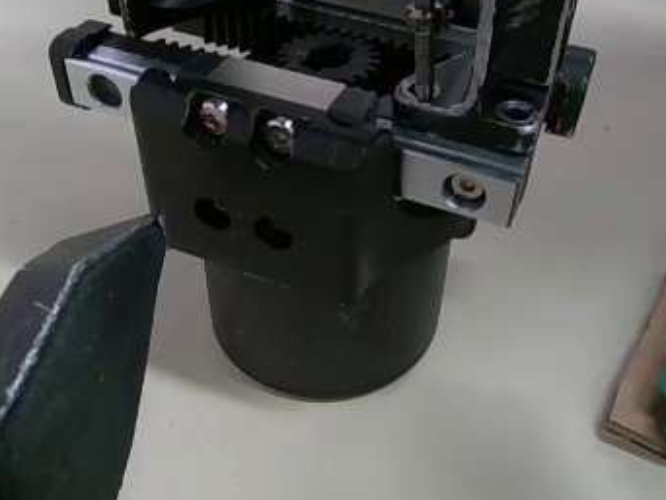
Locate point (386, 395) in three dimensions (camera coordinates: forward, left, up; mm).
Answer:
(150, -10, -28)

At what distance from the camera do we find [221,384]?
0.499 feet

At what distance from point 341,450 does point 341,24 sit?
0.251 feet

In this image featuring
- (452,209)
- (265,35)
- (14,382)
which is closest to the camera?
(14,382)

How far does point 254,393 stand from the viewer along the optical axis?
0.494 feet

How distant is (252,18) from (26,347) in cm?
8.2

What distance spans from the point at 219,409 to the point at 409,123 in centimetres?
7.2

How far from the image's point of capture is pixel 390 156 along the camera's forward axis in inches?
4.04

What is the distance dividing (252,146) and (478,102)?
3.1 centimetres

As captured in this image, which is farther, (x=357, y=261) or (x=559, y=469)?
(x=559, y=469)

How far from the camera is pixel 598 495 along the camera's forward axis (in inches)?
5.32

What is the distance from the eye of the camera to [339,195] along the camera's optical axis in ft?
0.34

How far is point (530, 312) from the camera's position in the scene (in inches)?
6.50

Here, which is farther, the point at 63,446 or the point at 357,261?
the point at 357,261

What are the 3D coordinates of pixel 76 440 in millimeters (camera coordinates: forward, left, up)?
(74, 24, -18)

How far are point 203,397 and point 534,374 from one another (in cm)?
6.5

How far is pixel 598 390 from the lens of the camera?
151mm

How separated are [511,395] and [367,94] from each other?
73mm

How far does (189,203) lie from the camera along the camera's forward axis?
118 millimetres

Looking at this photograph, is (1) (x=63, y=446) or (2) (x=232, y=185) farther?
(2) (x=232, y=185)

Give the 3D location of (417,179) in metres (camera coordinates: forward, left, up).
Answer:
(0.104, -0.012, 0.010)

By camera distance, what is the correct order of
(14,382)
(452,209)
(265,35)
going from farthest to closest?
1. (265,35)
2. (452,209)
3. (14,382)

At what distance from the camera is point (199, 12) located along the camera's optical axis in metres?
0.13
